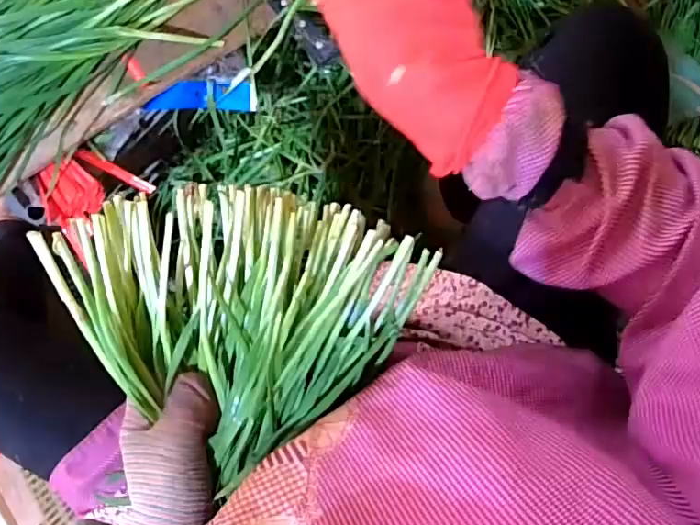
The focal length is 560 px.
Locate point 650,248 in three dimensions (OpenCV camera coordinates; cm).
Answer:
(16.6, -0.2, 27.5)

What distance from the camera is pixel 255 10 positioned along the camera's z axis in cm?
56.5

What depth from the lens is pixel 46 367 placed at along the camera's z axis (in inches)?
18.06

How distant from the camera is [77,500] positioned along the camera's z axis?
45.5 cm

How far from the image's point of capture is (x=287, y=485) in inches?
12.06

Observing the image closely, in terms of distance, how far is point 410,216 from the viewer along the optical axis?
0.74 meters

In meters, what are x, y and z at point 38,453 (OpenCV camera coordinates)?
(-0.272, 0.188, 0.441)

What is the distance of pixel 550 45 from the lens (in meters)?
0.45

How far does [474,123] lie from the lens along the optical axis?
0.944 feet

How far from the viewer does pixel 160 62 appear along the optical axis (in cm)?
56.6

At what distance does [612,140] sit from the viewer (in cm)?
28.5
